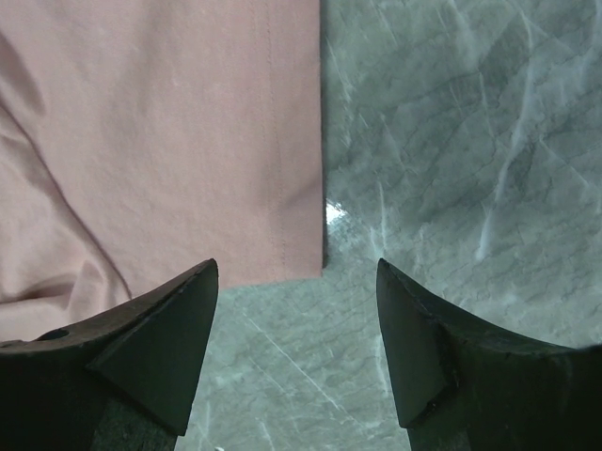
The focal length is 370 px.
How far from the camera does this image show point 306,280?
0.628 ft

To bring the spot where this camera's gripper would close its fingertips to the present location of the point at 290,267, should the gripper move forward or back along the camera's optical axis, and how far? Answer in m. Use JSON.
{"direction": "forward", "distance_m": 0.040}

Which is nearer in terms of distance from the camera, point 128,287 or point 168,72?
point 168,72

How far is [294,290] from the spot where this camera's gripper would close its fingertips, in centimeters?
5.0

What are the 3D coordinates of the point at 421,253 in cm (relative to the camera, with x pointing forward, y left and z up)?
(17.1, -5.2, -1.4)

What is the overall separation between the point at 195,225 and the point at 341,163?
0.273 ft

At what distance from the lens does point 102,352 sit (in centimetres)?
6.7

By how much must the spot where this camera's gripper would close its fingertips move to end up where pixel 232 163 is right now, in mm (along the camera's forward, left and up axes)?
(21, 30, 46)

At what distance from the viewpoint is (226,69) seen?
15.2 centimetres

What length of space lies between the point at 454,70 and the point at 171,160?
12.9cm

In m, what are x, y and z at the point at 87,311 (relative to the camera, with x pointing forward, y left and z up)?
(0.215, 0.129, -0.052)

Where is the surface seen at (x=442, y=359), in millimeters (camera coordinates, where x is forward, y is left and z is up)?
(73, -27, -27)

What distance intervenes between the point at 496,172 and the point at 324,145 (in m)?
0.070

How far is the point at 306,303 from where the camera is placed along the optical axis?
0.198 meters

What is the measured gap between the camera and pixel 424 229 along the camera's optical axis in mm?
165

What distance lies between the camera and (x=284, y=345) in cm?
21.6

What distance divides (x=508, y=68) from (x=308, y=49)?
0.073 m

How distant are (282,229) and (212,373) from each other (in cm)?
12.4

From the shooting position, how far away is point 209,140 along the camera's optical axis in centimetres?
16.8

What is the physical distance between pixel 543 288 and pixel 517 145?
7.0cm

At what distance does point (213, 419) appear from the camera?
0.264 metres

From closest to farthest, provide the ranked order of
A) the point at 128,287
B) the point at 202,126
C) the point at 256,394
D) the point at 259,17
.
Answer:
the point at 259,17 → the point at 202,126 → the point at 128,287 → the point at 256,394

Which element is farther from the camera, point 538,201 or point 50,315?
point 50,315

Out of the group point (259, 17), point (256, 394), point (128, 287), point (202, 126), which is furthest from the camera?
point (256, 394)

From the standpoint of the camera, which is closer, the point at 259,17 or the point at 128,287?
the point at 259,17

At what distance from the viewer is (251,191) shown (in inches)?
6.87

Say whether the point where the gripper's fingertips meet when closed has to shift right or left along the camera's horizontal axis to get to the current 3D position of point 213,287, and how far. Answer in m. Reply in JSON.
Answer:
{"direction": "left", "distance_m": 0.031}
